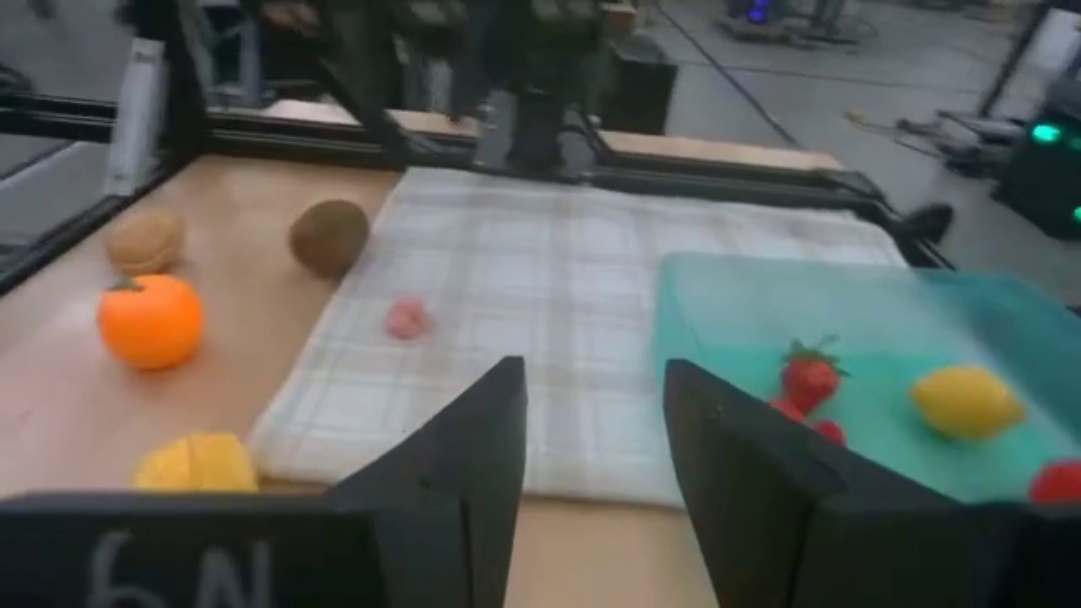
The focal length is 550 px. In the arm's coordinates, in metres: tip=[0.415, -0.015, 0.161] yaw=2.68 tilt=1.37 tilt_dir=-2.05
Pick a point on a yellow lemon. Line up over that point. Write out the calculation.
Yellow lemon: at (970, 406)
Spot straight below the gripper: below the image
Error right in the image: about 0.252 m
Error up in the image: about 0.150 m
Image right, in the arm's axes = (cos(yaw), sin(yaw)) = (cos(2.68), sin(2.68)) = (-0.895, 0.445)
Image up, in the arm's axes = (-sin(yaw), cos(yaw)) = (-0.445, -0.895)
Move = error right * image right + error up * image up = 0.252 * (-0.895, 0.445) + 0.150 * (-0.445, -0.895) = (-0.292, -0.022) m
Goal = tip + move = (0.415, -0.015) + (-0.292, -0.022) = (0.123, -0.037) m
Length of the move = sqrt((-0.292)^2 + (-0.022)^2) = 0.293 m
Lined up to begin with (within 0.02 m)? 0.293 >= 0.02, so no
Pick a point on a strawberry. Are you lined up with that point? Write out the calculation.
Strawberry: at (813, 374)
Spot straight below the gripper: below the image
Error right in the image: about 0.169 m
Error up in the image: about 0.172 m
Image right, in the arm's axes = (cos(yaw), sin(yaw)) = (cos(2.68), sin(2.68)) = (-0.895, 0.445)
Image up, in the arm's axes = (-sin(yaw), cos(yaw)) = (-0.445, -0.895)
Move = error right * image right + error up * image up = 0.169 * (-0.895, 0.445) + 0.172 * (-0.445, -0.895) = (-0.228, -0.079) m
Goal = tip + move = (0.415, -0.015) + (-0.228, -0.079) = (0.187, -0.094) m
Length of the move = sqrt((-0.228)^2 + (-0.079)^2) = 0.241 m
Lined up (within 0.02 m)? 0.241 >= 0.02, so no
